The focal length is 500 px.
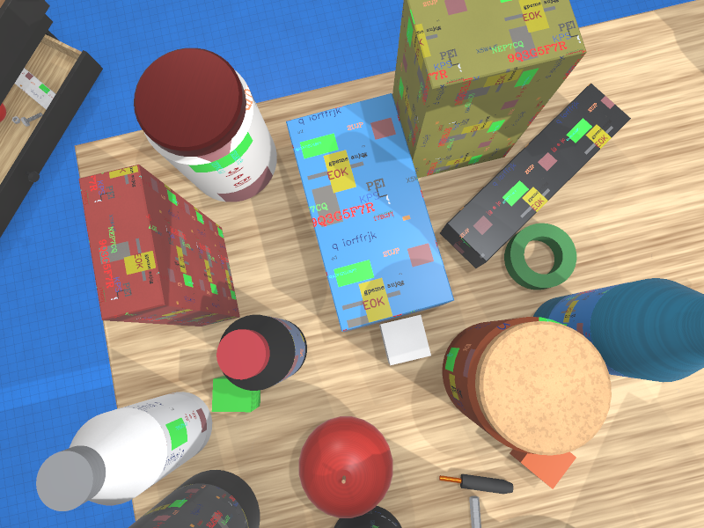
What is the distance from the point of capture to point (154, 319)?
0.320m

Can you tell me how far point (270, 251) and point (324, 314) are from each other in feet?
0.241

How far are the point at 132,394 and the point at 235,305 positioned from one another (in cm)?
11.6

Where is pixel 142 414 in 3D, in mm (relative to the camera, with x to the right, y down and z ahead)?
(-135, 97, 324)

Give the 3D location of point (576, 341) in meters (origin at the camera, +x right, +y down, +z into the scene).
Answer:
(0.134, 0.046, 0.301)

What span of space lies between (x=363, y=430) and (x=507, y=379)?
125 millimetres

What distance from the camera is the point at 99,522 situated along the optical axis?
1.192m

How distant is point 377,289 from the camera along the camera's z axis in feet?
1.239

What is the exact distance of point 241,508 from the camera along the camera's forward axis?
37.7cm

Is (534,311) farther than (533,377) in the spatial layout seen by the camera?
Yes

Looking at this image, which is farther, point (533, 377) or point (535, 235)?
point (535, 235)

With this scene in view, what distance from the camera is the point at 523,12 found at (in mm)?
288

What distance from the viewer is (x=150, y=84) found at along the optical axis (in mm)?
337

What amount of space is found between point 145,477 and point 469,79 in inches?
11.89

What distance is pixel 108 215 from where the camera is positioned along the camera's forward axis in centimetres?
27.9

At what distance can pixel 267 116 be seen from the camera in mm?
463

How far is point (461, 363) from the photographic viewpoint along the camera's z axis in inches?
13.61

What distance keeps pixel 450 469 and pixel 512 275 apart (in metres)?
0.170

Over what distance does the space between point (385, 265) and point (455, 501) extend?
20.4 cm

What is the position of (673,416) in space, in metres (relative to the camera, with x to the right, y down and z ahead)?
(0.266, 0.126, 0.417)
